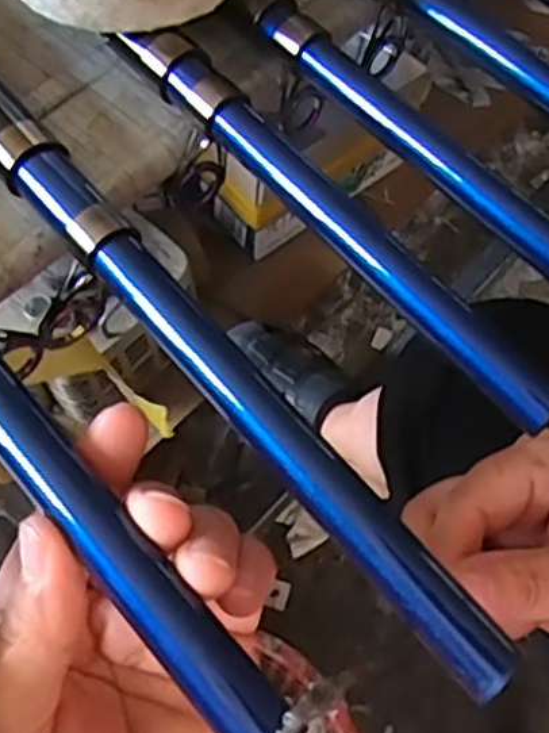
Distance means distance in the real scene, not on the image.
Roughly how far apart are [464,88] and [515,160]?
18.1cm

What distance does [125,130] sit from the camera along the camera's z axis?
0.834 feet

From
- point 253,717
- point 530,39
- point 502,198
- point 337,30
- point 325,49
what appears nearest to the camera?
point 253,717

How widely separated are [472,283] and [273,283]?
0.252 m

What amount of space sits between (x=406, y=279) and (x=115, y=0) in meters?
0.118

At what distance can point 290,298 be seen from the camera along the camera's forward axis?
41.20 inches

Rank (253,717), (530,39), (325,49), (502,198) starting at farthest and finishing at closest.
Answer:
(530,39) > (325,49) > (502,198) > (253,717)

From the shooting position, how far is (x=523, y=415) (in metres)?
0.200

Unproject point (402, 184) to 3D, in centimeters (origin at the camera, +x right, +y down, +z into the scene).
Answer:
(16.4, -23.3, 102.7)

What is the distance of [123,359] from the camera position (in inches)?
33.64

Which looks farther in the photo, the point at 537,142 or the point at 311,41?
the point at 537,142

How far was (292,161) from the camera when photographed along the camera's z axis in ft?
0.757

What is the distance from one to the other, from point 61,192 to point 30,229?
18mm

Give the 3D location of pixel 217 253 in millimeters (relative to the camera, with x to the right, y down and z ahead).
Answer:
(-70, -140, 1014)

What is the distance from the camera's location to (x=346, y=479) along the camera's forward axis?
194mm

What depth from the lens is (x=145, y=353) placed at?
0.882 meters

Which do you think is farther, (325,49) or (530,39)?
(530,39)

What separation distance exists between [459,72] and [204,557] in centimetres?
107.7

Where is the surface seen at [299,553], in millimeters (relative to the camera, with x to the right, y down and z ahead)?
(31, 214, 978)

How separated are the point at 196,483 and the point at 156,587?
0.848 metres

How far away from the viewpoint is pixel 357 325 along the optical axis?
110.6cm

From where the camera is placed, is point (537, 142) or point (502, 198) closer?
point (502, 198)

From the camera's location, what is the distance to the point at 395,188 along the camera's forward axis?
1.033 meters
